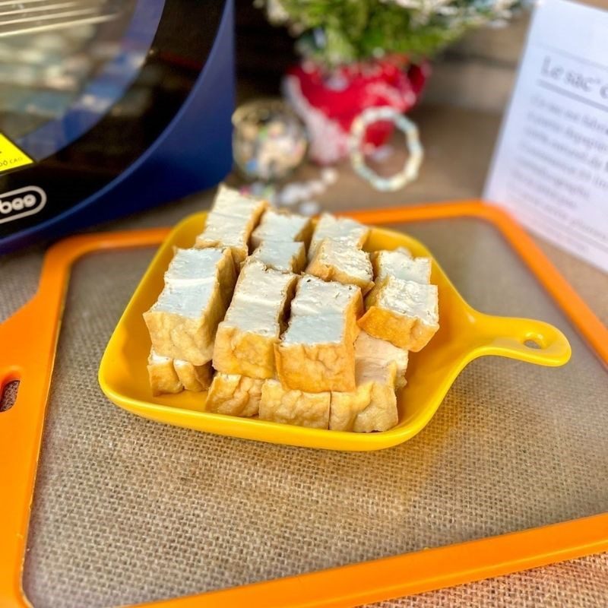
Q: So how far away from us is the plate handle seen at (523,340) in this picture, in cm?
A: Looks like 41.9 centimetres.
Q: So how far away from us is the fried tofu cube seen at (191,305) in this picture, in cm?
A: Looks like 39.7 centimetres.
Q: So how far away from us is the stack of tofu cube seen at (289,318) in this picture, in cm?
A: Looks like 40.2 centimetres.
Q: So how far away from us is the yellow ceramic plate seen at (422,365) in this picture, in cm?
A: Looks like 42.5 centimetres.
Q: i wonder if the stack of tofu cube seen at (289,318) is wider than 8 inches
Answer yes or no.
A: No.
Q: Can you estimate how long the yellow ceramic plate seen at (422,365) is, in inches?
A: Approximately 8.2 inches.
